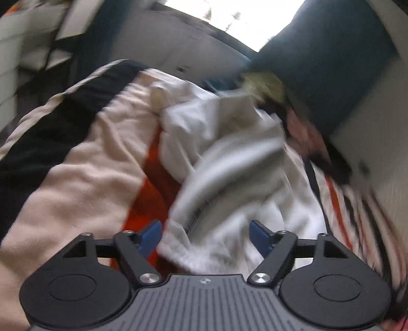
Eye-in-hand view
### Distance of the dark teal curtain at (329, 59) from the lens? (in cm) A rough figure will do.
131 centimeters

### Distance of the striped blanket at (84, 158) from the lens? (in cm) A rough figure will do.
22 centimeters

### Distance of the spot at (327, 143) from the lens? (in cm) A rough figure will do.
192 centimeters

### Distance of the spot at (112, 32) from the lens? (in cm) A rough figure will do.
113 centimeters

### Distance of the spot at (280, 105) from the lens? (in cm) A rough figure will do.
139 centimeters

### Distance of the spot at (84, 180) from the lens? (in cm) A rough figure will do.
20 centimeters

